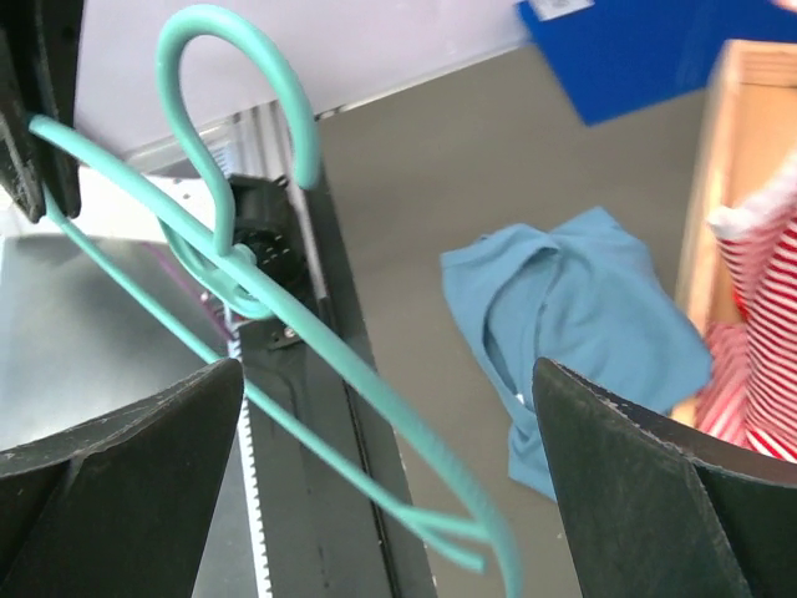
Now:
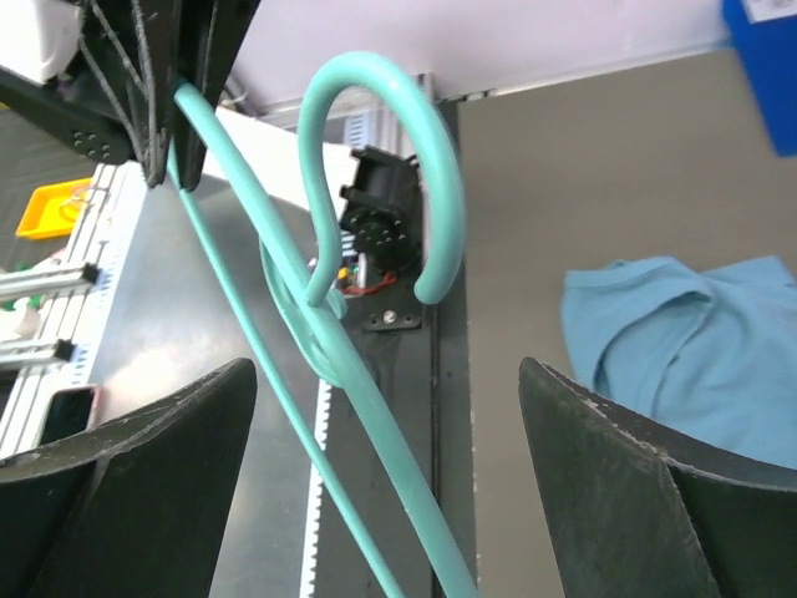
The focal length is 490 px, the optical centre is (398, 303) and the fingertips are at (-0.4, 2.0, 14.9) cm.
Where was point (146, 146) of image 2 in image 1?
[16, 184]
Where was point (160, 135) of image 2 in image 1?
[27, 168]
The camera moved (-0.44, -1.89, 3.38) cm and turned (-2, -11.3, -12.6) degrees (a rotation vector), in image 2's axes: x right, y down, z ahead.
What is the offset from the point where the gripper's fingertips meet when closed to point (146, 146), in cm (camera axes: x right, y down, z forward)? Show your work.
Same point in image 1: (16, 184)
Lens distortion: too large to triangulate
Depth ≈ 21.1 cm
Right of the camera ≈ -11.0 cm
Down from the camera ≈ -6.8 cm
Offset = (right, down, depth) − fingertips = (-11.0, -6.8, 21.1) − (-0.4, 2.0, 14.9) = (-10.6, -8.8, 6.2) cm
Is that point where the fingertips would close? no
